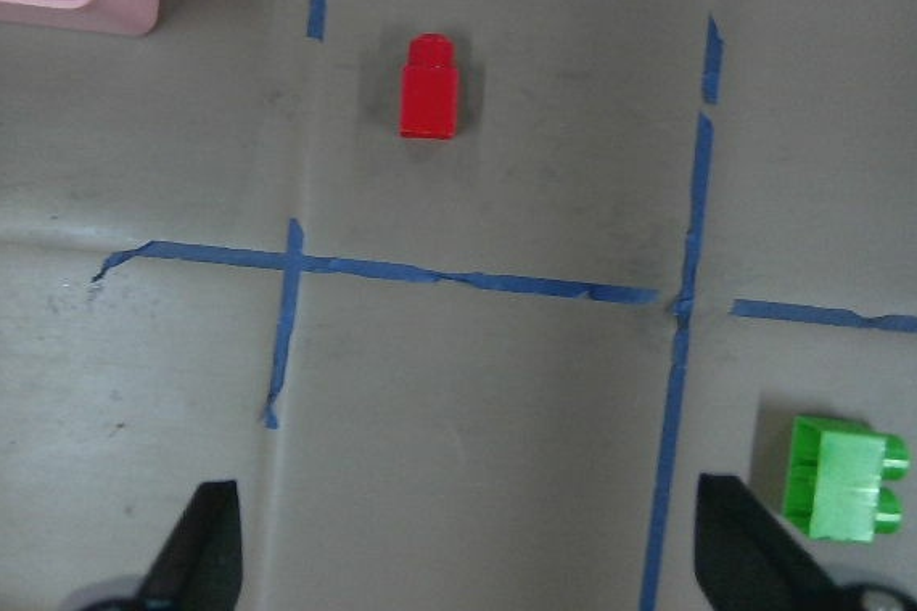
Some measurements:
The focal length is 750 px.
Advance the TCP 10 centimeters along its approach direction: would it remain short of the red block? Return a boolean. True
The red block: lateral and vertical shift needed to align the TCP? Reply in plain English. 0.2 centimeters left and 11.1 centimeters up to line up with the red block.
